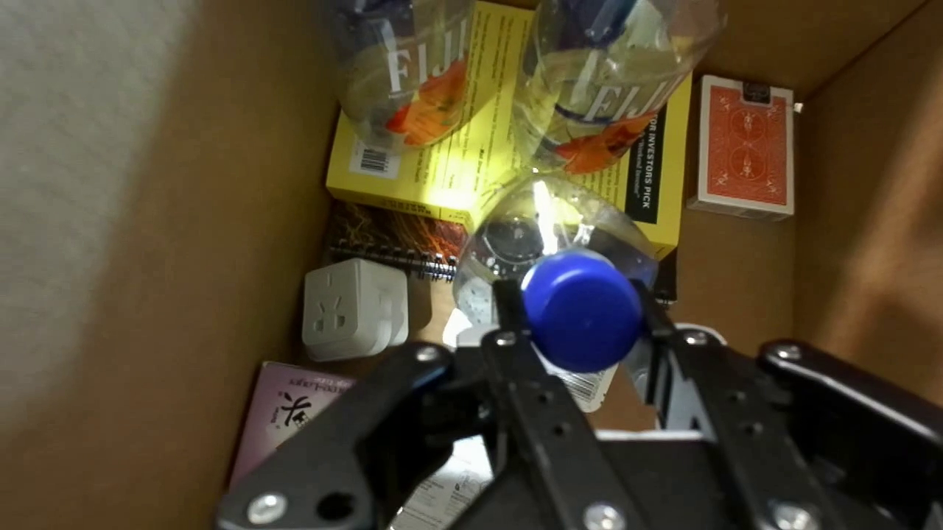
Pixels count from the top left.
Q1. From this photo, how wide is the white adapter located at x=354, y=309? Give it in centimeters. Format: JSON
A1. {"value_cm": 5.6}

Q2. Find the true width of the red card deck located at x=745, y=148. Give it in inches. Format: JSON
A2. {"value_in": 2.5}

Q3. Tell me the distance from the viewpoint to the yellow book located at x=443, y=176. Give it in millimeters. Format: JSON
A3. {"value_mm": 309}

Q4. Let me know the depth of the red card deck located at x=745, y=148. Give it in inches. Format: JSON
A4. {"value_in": 13.7}

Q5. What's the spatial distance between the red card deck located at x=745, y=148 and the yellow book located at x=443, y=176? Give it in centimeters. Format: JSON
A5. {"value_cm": 19.8}

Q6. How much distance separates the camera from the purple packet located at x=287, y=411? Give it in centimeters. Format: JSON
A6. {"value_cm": 25.7}

